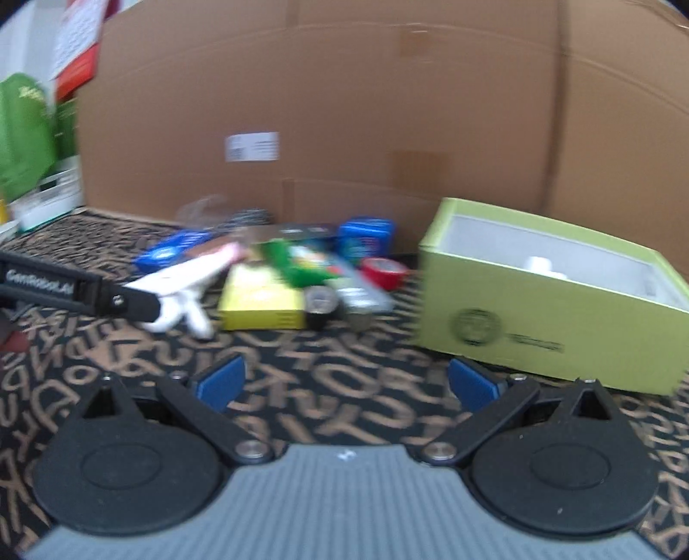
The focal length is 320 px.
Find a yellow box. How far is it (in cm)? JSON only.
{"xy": [254, 300], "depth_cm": 26.3}
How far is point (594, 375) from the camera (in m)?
0.184
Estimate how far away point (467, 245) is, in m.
0.328
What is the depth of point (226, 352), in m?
0.231
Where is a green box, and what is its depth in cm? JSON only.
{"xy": [613, 323], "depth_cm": 16.1}
